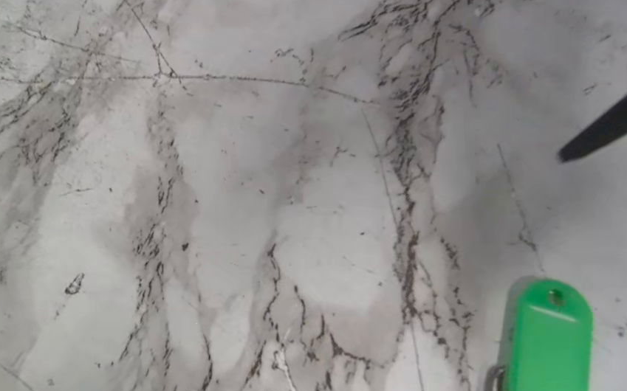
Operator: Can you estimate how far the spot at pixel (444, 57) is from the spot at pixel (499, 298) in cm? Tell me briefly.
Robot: Between the spot at pixel (499, 298) and the spot at pixel (444, 57), the distance is 10.6 cm.
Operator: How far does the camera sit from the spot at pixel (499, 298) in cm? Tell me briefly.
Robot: Seen from the camera, the spot at pixel (499, 298) lies at a depth of 19.2 cm.
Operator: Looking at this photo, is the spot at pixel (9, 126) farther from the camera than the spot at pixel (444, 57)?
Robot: Nope.
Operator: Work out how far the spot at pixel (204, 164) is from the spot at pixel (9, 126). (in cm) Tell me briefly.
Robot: Between the spot at pixel (204, 164) and the spot at pixel (9, 126), the distance is 8.7 cm.
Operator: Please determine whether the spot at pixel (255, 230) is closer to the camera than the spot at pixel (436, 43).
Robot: Yep.
